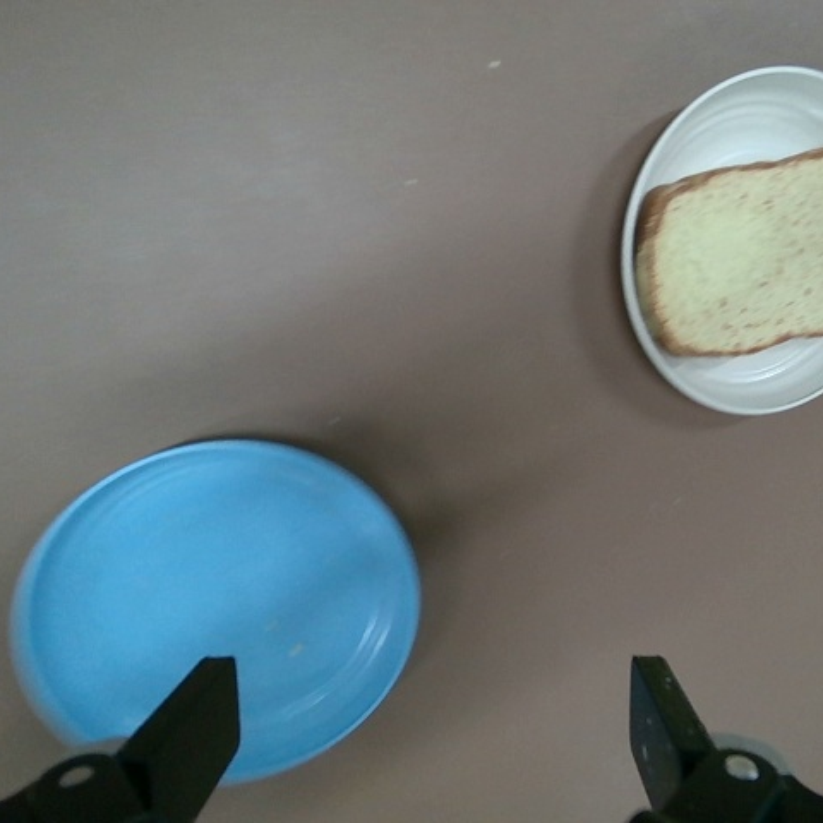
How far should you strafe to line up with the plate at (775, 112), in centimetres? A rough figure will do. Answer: right 18
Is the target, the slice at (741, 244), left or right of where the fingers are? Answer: right
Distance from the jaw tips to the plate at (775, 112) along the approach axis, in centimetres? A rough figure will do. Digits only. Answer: 24
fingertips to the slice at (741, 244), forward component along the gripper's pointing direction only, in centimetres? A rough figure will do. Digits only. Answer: 24
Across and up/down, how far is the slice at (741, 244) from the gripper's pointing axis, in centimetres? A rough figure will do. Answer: right 16, up 14
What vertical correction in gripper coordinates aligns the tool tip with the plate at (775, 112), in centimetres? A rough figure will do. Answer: up 22
